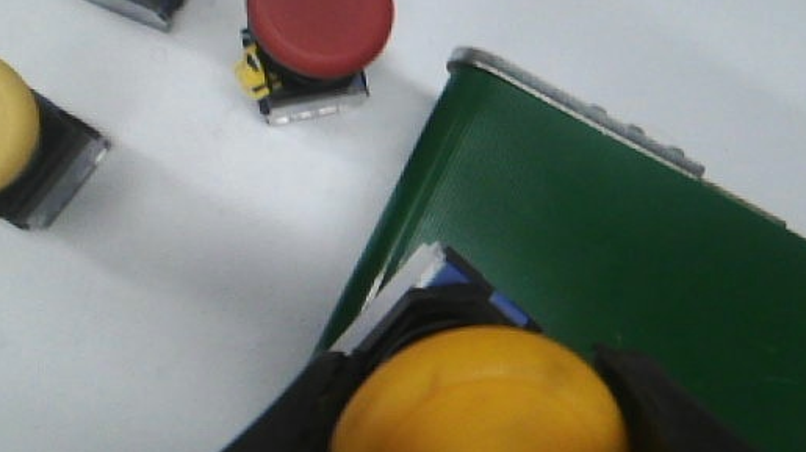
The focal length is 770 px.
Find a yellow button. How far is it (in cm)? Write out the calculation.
Pixel: (5, 108)
Edges: (5, 63), (5, 186)
Apparent size = 186 − 63 = 123 px
Actual size ≈ 2.9 cm
Distance = focal length × actual size / apparent size = 770 × 2.9 / 123 = 18.2 cm
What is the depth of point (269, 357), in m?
0.264
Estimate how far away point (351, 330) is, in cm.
13.8
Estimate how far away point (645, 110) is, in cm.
30.2
